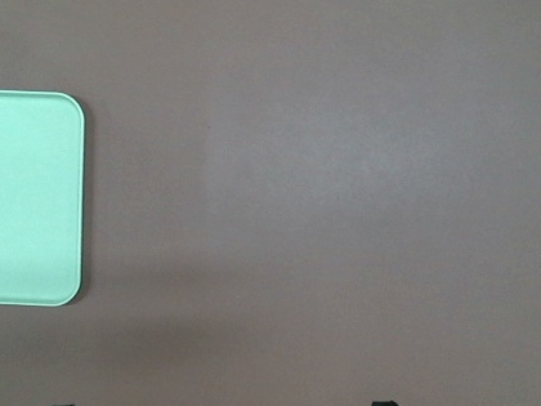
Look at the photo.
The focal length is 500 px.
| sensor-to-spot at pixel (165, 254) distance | 62.4 centimeters |
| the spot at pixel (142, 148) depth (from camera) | 62.3 centimeters |
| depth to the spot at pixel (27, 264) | 61.5 centimeters |
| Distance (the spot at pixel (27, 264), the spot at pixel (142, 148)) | 20.6 centimeters |
